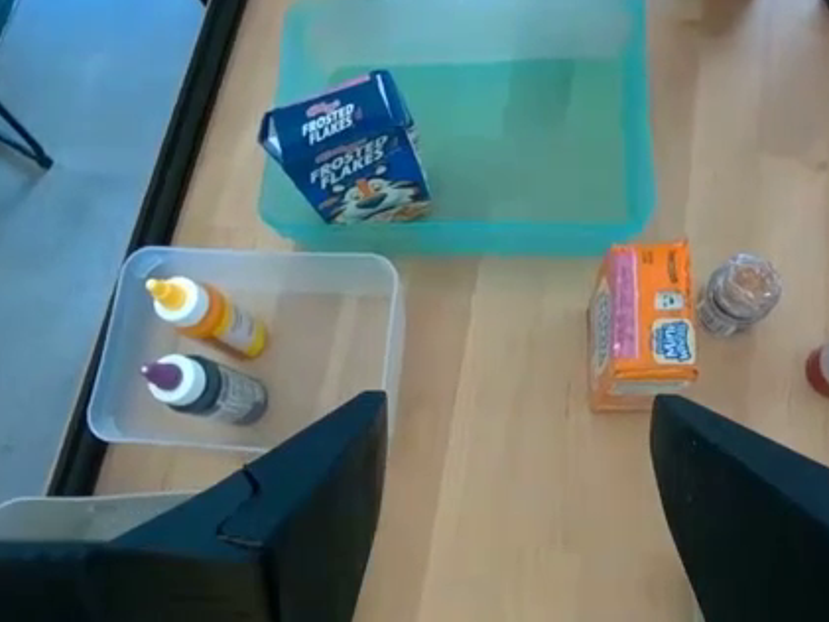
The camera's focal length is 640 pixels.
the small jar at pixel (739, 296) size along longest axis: 59 millimetres
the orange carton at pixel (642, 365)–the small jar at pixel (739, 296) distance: 111 millimetres
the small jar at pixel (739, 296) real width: 38 millimetres
